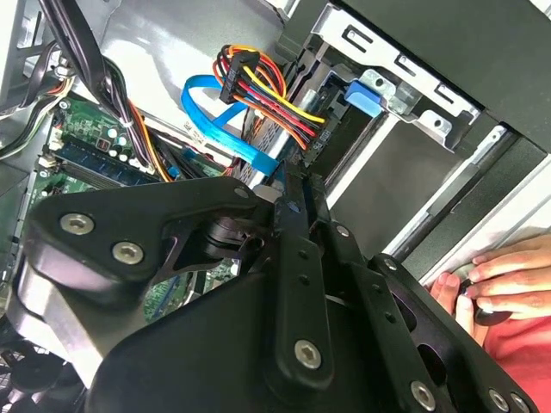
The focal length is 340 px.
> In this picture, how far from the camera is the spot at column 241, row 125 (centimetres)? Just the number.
30.2
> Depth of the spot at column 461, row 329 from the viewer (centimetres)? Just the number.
10.4
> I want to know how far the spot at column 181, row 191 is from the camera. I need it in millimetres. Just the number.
100
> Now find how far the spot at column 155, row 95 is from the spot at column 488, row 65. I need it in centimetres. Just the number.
25.6
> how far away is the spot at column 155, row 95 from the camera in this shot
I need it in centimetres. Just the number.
30.0
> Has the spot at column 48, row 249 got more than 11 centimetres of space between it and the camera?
no
